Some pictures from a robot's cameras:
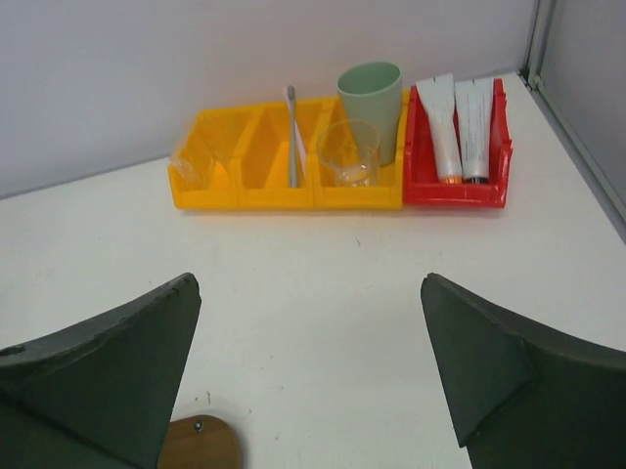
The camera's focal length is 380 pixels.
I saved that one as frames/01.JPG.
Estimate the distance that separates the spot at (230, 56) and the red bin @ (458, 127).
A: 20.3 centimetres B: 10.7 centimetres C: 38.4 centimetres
C
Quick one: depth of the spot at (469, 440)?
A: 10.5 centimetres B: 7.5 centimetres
A
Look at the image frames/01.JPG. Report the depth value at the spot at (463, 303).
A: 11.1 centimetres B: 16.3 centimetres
A
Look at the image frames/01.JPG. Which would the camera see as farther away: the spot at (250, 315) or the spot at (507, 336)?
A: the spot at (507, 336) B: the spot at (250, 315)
B
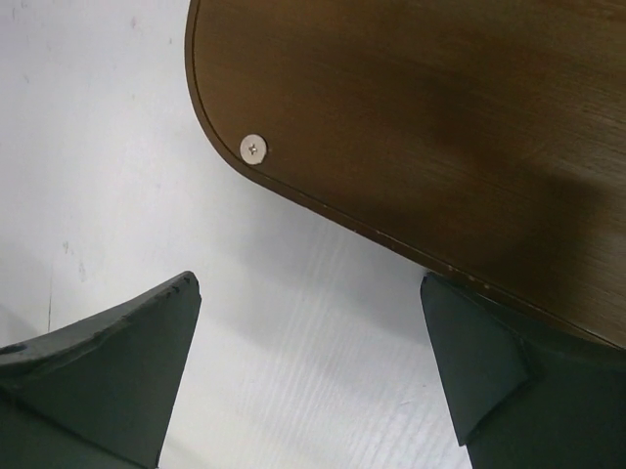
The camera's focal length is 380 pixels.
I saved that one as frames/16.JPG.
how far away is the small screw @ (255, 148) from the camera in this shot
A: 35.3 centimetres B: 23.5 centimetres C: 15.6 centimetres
C
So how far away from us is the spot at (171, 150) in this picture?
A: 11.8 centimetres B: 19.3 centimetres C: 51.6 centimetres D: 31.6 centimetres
B
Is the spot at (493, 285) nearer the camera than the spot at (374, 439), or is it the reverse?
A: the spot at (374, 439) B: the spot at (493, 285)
B
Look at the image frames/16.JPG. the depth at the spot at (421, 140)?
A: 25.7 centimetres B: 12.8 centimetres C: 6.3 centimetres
B
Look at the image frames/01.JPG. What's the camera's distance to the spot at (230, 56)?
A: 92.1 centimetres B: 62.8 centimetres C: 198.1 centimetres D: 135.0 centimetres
B
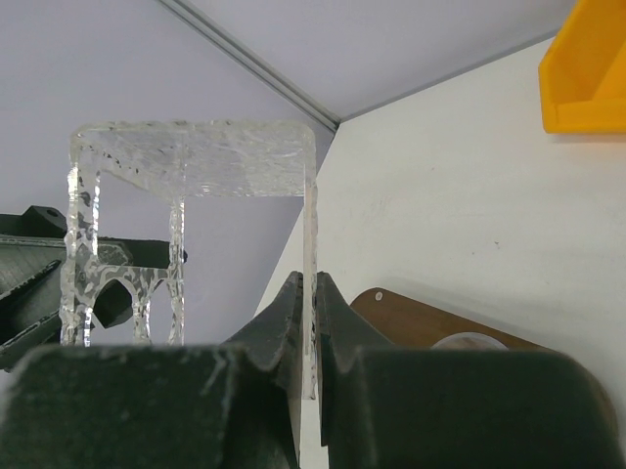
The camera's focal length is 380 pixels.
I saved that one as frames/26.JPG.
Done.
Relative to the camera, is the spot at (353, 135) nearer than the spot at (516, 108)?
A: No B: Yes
A
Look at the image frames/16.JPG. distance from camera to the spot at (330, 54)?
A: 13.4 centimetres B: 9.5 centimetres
A
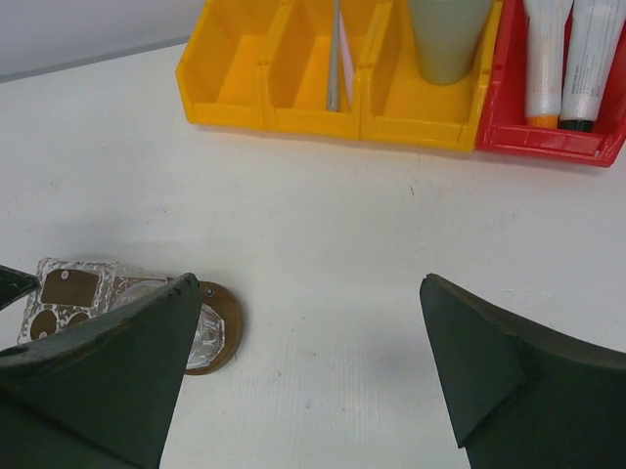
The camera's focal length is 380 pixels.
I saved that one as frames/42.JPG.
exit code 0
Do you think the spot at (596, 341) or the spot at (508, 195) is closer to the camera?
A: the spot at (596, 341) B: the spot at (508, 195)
A
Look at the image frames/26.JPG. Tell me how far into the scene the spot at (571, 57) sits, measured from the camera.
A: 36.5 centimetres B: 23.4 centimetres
A
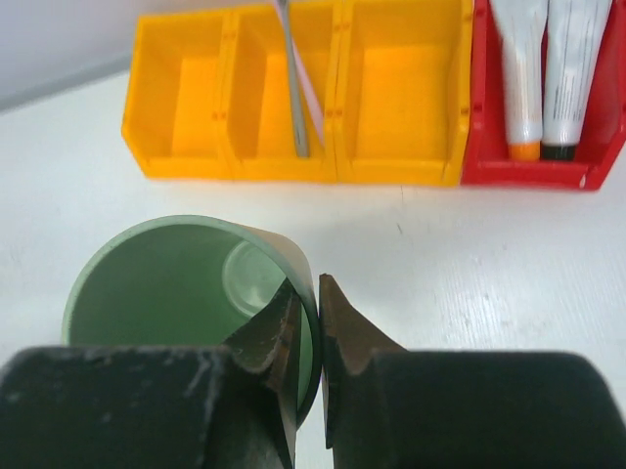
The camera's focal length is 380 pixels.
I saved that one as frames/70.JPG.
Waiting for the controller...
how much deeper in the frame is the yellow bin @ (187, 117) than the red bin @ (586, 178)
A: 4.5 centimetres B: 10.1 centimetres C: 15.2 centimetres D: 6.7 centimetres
C
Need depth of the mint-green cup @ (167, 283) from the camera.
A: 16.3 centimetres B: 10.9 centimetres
A
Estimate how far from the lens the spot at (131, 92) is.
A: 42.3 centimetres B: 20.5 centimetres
A
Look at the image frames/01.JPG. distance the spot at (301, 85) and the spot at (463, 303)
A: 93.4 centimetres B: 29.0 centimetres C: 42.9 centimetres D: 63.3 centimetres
D
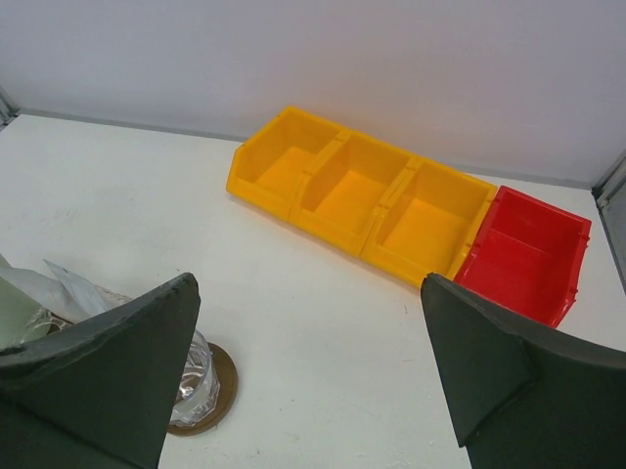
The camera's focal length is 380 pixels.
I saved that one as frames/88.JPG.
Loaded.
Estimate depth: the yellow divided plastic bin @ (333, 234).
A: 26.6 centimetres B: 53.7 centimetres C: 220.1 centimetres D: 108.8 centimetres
B
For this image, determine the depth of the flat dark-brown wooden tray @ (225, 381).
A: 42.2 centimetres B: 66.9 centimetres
A
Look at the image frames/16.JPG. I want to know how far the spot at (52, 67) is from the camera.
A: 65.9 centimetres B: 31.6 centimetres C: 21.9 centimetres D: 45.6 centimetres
C
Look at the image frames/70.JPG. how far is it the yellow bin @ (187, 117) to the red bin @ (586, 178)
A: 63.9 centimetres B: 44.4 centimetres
B
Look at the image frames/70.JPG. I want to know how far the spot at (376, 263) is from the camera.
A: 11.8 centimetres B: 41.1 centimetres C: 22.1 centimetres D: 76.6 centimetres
B
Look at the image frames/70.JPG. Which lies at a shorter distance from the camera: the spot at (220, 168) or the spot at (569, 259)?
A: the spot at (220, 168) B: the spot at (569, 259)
B
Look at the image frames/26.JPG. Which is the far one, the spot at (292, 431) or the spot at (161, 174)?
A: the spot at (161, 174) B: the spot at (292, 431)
A
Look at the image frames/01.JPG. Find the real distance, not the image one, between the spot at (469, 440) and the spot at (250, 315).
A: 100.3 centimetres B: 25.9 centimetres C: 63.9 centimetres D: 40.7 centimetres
D
